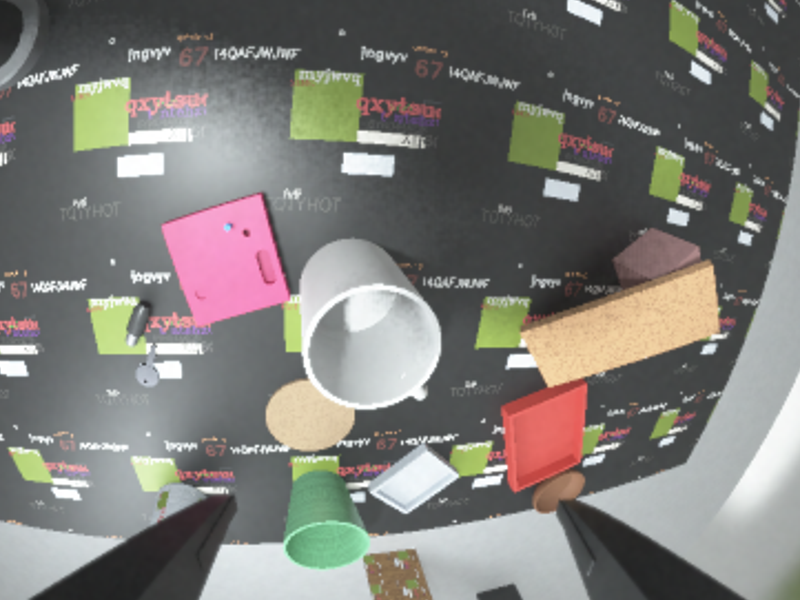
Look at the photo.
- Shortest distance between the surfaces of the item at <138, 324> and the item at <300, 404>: 13 centimeters
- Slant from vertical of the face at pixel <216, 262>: 90°
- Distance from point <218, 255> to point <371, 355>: 14 centimeters
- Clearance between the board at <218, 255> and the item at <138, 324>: 4 centimeters
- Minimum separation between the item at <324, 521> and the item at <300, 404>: 3 centimeters
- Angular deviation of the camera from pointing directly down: 26°
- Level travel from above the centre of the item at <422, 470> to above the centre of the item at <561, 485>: 23 centimeters
